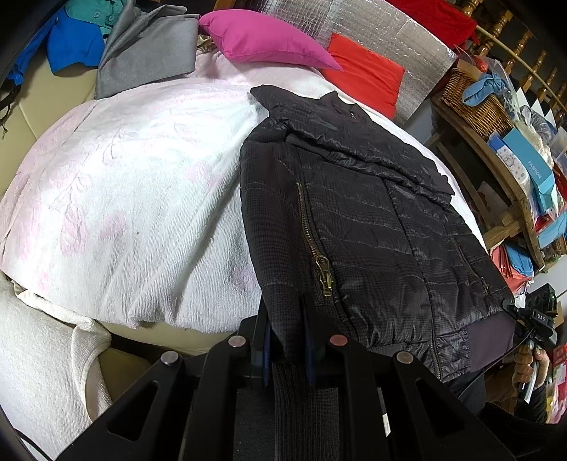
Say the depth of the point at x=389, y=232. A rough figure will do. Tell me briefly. From where the picture was taken, the point at x=389, y=232 is about 25 centimeters away.
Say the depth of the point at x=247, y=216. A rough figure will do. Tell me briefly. From where the picture was taken, the point at x=247, y=216 is about 14 centimeters away.
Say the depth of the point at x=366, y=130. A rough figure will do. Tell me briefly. From where the picture was taken, the point at x=366, y=130 is about 36 centimeters away.
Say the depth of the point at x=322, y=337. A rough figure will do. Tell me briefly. From where the picture was taken, the point at x=322, y=337 is about 8 centimeters away.
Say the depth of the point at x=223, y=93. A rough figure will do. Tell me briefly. From where the picture was taken, the point at x=223, y=93 is about 37 centimeters away.
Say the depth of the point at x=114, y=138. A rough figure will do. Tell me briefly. From where the picture was taken, the point at x=114, y=138 is about 23 centimeters away.
